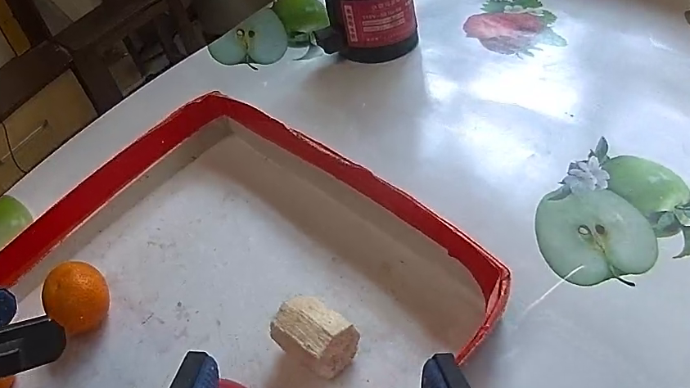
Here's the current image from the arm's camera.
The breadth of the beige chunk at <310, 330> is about 22 millimeters.
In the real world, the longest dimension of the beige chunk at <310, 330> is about 33 millimeters.
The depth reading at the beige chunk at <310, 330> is 179 millimeters.
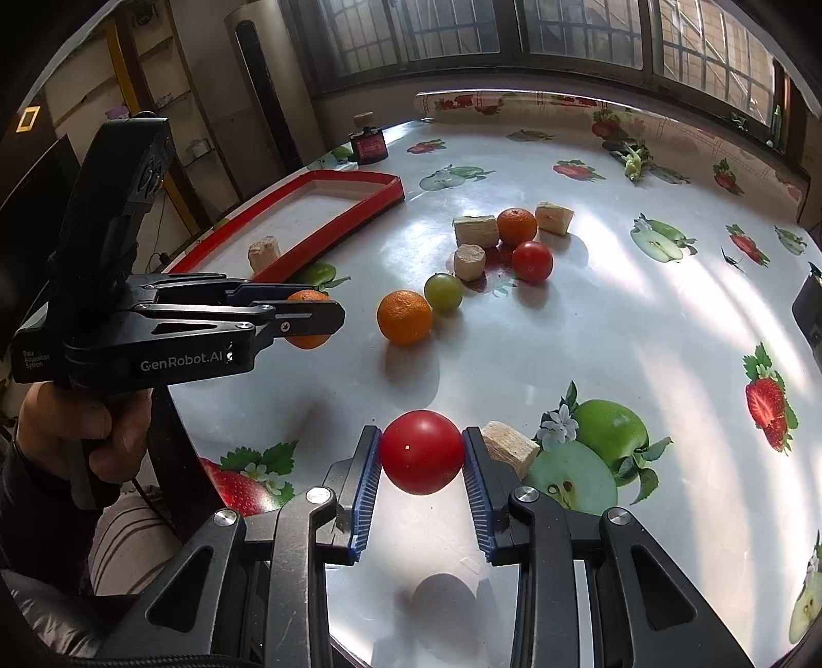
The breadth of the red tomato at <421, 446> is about 30 millimeters.
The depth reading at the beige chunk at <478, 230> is 243 millimeters.
